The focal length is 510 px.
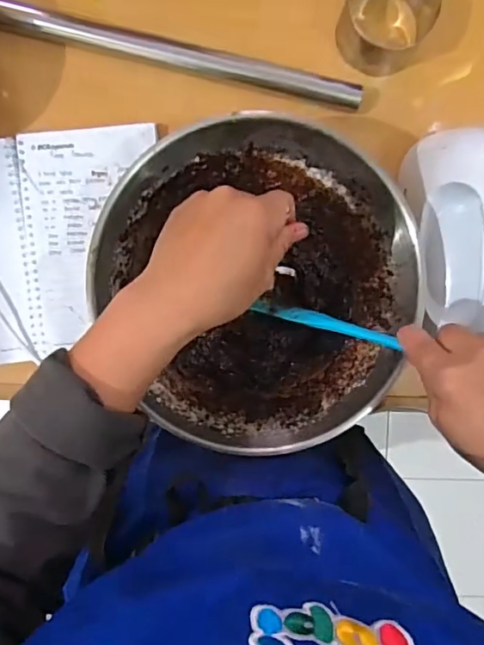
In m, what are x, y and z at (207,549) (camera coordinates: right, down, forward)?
(-0.018, 0.119, 0.257)

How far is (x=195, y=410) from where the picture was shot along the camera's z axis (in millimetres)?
447

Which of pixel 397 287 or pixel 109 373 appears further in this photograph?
pixel 397 287

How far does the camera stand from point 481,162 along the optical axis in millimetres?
407

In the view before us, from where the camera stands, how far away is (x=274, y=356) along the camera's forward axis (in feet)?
1.570

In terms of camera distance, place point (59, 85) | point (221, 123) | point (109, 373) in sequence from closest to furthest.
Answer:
point (109, 373)
point (221, 123)
point (59, 85)

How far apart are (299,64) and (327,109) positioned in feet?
0.200

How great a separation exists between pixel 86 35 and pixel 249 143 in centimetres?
20.5

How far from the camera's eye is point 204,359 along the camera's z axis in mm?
478

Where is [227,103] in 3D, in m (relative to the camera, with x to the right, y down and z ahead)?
(-0.015, -0.215, 0.534)

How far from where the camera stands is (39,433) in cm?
27.1

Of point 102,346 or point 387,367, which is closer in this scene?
point 102,346

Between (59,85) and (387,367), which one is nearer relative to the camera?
(387,367)

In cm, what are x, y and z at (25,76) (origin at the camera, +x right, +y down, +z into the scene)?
(-20.4, -22.7, 49.9)

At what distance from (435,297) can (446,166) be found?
106 mm

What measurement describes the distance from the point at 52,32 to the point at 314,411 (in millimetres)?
423

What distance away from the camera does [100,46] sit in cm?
51.2

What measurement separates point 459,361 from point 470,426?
39 millimetres

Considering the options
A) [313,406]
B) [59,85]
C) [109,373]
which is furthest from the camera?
[59,85]

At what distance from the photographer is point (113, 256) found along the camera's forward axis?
44.0 centimetres

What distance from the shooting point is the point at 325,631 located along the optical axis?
188mm

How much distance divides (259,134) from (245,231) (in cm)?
18.2

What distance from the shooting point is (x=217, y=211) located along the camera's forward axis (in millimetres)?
299
